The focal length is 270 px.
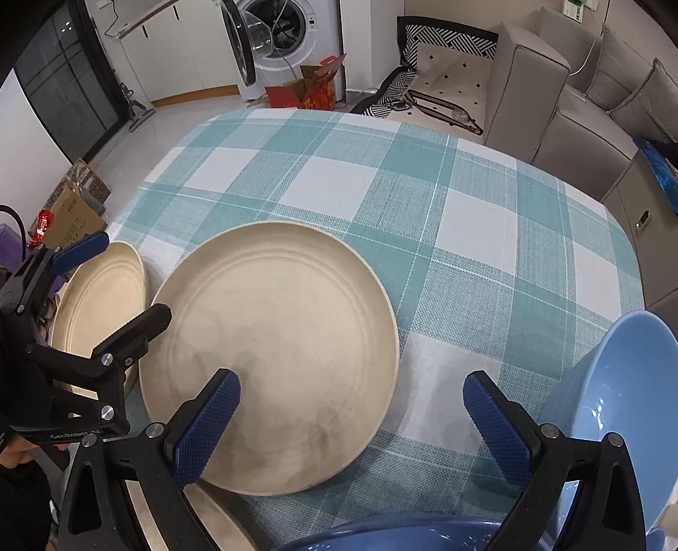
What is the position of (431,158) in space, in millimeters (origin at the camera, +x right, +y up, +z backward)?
(100, 132, -272)

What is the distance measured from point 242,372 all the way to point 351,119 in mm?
318

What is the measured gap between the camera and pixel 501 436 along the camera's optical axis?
2.66 inches

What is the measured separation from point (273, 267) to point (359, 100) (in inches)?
47.73

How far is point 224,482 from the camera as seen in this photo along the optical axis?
12.7 cm

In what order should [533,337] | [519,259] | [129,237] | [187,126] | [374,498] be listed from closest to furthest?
[374,498] < [533,337] < [519,259] < [129,237] < [187,126]

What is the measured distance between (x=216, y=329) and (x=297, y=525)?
166 millimetres

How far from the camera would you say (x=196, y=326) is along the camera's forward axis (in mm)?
205

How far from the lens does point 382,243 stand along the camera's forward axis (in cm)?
22.6

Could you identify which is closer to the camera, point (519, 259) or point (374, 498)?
point (374, 498)

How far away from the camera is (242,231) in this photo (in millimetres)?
214

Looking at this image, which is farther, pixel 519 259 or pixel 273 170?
pixel 273 170

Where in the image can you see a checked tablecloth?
(471, 221)

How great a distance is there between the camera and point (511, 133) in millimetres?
711

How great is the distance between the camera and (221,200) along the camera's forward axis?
10.68 inches

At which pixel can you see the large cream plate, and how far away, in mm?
[271,353], 192 mm

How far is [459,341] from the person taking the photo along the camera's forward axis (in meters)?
0.18

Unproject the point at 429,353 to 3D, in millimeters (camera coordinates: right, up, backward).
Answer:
(65, -55, -181)

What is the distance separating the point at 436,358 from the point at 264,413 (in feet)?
0.42
